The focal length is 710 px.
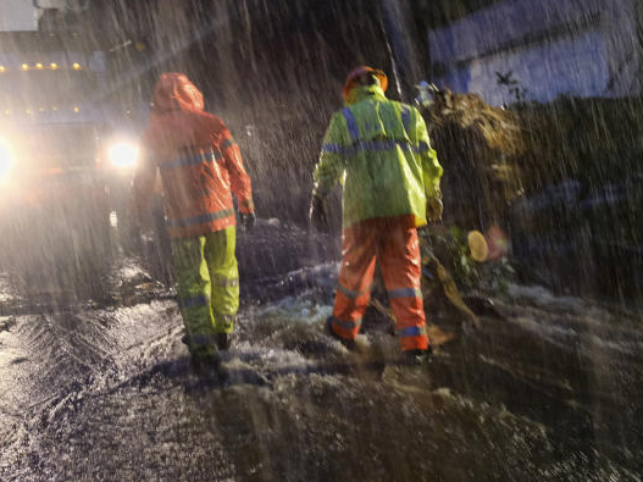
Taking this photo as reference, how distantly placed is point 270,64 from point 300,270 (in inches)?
434

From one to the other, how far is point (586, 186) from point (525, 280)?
4.28ft

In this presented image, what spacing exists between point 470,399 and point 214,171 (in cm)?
221

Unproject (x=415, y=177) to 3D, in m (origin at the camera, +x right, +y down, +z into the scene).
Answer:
(0.61, -0.42, 4.75)

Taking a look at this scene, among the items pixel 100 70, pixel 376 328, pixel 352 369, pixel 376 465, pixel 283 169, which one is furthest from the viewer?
pixel 100 70

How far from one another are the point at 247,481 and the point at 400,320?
185cm

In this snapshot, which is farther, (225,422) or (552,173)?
(552,173)

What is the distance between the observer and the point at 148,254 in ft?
30.9

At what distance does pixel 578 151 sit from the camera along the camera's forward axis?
7.56 m

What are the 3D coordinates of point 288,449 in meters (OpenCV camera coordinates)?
(-0.16, 0.97, 3.35)

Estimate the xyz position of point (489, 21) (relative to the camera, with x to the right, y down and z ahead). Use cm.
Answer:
(294, -389, 1275)

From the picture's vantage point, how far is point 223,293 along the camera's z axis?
487cm

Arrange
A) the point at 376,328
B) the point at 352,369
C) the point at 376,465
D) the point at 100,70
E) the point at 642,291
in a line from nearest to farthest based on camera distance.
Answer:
the point at 376,465
the point at 352,369
the point at 376,328
the point at 642,291
the point at 100,70

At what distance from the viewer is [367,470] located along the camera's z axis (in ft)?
10.4

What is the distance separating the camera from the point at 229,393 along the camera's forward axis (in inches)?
162

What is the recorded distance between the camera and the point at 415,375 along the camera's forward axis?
443 centimetres

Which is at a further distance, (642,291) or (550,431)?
(642,291)

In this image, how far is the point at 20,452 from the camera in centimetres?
337

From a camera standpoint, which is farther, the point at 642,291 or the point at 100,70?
the point at 100,70

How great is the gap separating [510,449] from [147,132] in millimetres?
3122

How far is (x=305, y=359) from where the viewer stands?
469 centimetres

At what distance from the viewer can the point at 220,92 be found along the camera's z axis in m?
20.1

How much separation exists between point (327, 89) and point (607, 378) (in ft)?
39.4
